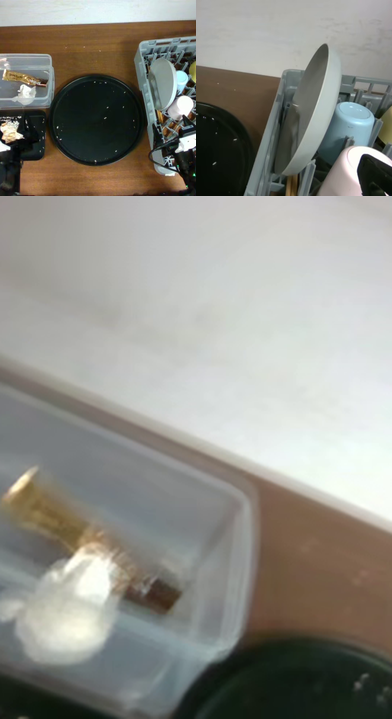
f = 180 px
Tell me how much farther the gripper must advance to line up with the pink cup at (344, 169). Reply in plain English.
0.061m or so.
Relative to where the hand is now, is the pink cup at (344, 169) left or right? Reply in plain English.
The answer is right.
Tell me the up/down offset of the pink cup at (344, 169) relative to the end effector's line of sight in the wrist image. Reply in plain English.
Jog 0.070m down.
